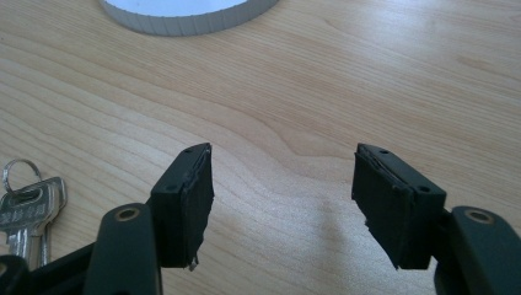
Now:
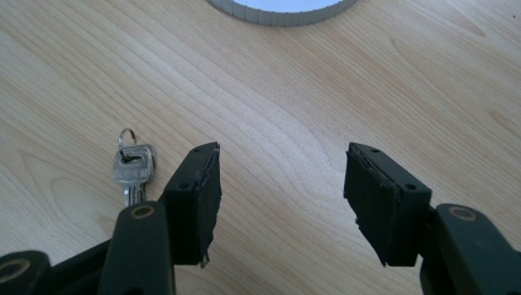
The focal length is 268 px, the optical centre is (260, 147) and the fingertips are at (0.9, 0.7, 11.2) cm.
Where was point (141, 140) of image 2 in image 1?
[49, 176]
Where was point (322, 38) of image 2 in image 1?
[253, 34]
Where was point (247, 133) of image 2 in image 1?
[183, 139]
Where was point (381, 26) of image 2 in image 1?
[311, 12]
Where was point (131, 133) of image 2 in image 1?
[31, 167]
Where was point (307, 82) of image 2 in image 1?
[245, 74]
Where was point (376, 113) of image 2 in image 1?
[331, 86]
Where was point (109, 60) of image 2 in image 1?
[17, 100]
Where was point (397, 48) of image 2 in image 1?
[334, 26]
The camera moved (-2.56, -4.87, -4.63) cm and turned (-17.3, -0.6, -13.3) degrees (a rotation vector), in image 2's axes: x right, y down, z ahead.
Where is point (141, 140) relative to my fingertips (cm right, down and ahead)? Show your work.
Match in image 1: (49, 176)
Lens distortion: small
Corrected for the turn = (49, 176) rotated by (17.3, 0.6, 13.3) degrees = (53, 44)
Shift in y = 44 - 140 = -96 px
Pixels from centre = 44 - 147 = -103 px
Depth = (focal length * move down - pixels from centre * move ahead) / shift = (268 * (-4.87) - (-103) * (-4.63)) / (-96) = (-1305.16 - 476.89) / (-96) = -1782.05 / (-96) = 18.6 cm
Right of the camera = (x - centre x) * depth / focal length = (141 - 260) * 18.6 / 268 = -8.3 cm
Down from the camera = (y - centre y) * depth / focal length = (140 - 147) * 18.6 / 268 = -0.5 cm
Offset = (right, down, depth) - fingertips = (-8.3, -0.5, 18.6) - (0.9, 0.7, 11.2) = (-9.2, -1.2, 7.4) cm
Between the fingers? no
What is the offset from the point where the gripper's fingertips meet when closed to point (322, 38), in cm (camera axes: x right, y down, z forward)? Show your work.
Match in image 1: (253, 34)
Lens distortion: small
Corrected for the turn = (253, 34) rotated by (17.3, 0.6, 13.3) degrees = (297, -76)
Shift in y = -76 - 38 = -114 px
Pixels from centre = -76 - 147 = -223 px
Depth = (focal length * move down - pixels from centre * move ahead) / shift = (268 * (-4.87) - (-223) * (-4.63)) / (-114) = (-1305.16 - 1032.49) / (-114) = -2337.65 / (-114) = 20.5 cm
Right of the camera = (x - centre x) * depth / focal length = (322 - 260) * 20.5 / 268 = 4.7 cm
Down from the camera = (y - centre y) * depth / focal length = (38 - 147) * 20.5 / 268 = -8.3 cm
Offset = (right, down, depth) - fingertips = (4.7, -8.3, 20.5) - (0.9, 0.7, 11.2) = (3.8, -9.0, 9.3) cm
Between the fingers? no
